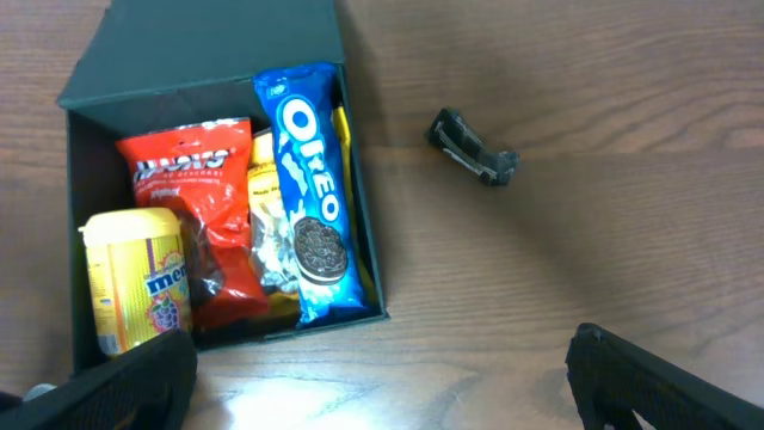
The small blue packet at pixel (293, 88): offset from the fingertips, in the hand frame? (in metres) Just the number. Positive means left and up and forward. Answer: (0.059, 0.039, 0.199)
